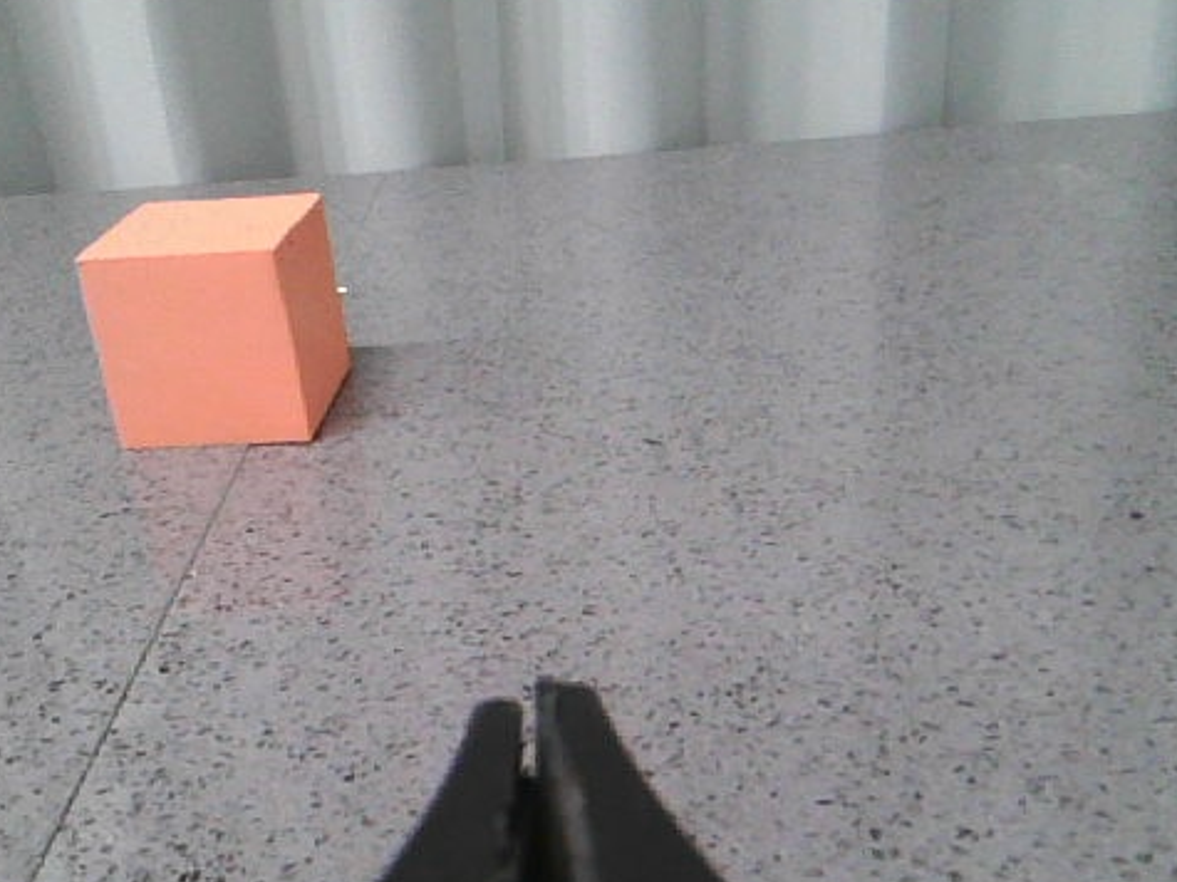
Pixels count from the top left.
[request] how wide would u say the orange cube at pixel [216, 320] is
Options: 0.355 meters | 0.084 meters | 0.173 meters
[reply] 0.084 meters
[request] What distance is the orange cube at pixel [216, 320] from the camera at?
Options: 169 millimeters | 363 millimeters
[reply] 363 millimeters
